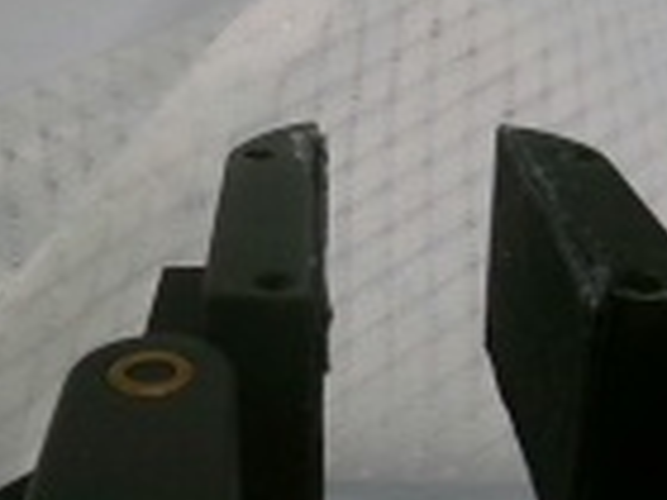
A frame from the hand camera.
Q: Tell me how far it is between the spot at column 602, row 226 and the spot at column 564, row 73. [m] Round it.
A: Approximately 0.10 meters.
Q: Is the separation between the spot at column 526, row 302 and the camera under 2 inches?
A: Nope.
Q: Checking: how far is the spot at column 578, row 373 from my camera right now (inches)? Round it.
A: Approximately 3 inches.
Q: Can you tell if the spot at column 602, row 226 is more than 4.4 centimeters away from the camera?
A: Yep.
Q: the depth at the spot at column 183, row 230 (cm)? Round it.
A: Approximately 15 centimeters.
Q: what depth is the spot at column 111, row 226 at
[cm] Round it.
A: Approximately 14 centimeters.
